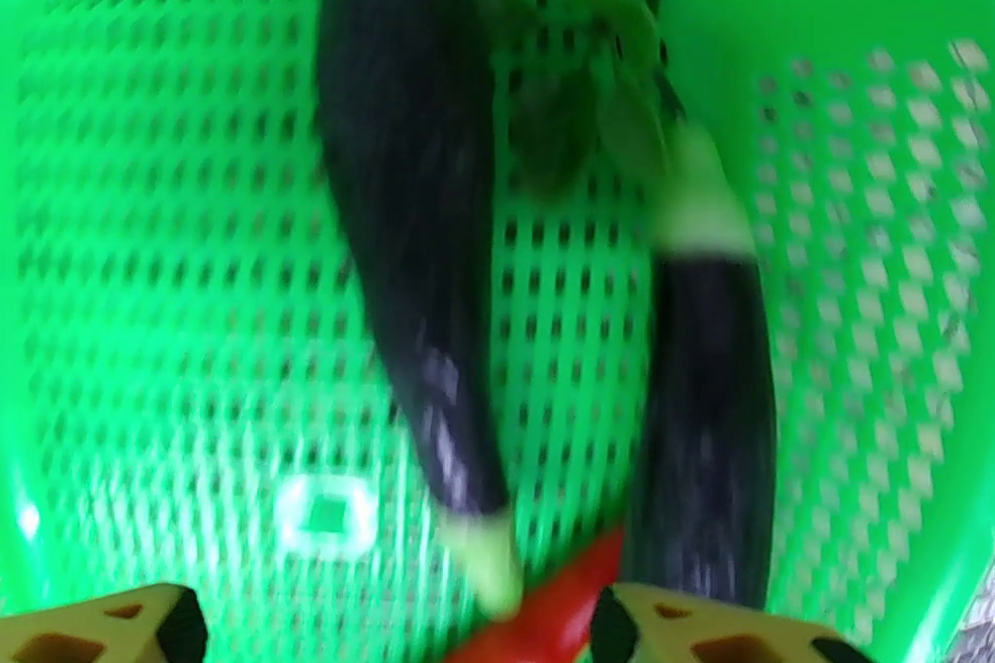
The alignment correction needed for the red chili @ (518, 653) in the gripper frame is 2.9 cm to the right and 8.8 cm down.
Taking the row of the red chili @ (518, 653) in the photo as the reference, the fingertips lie above it.
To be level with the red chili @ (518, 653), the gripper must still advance 3.0 cm.
